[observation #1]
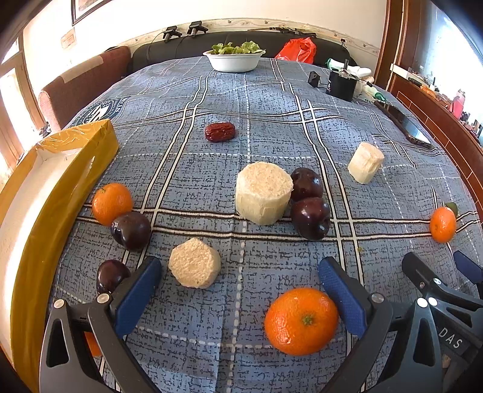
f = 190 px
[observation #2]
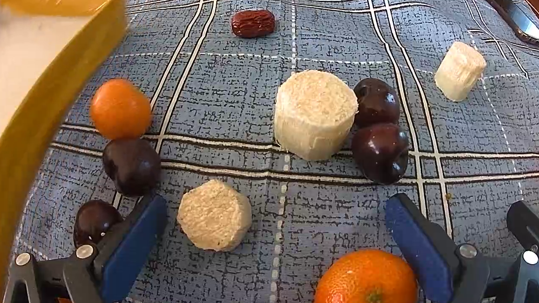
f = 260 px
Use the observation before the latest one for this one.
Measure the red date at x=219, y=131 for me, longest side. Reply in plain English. It's 3.2 cm long.
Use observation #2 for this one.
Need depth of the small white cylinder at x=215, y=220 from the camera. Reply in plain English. Close to 9.4 cm.
